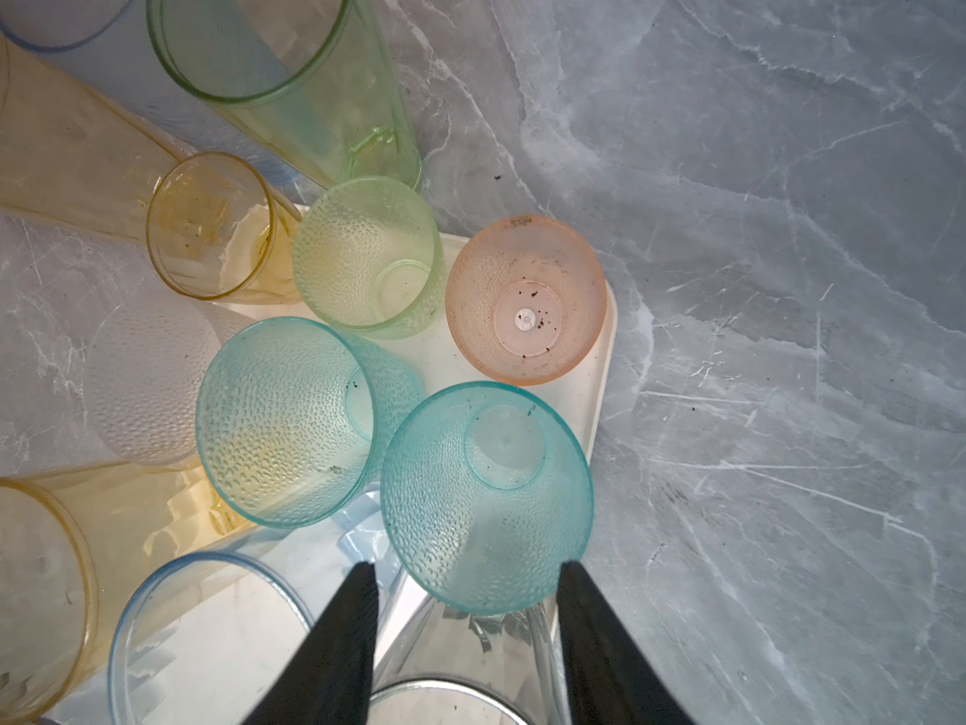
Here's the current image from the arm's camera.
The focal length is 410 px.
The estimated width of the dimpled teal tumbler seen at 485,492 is 7.8 cm.
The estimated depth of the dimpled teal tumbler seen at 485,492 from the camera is 15.1 cm.
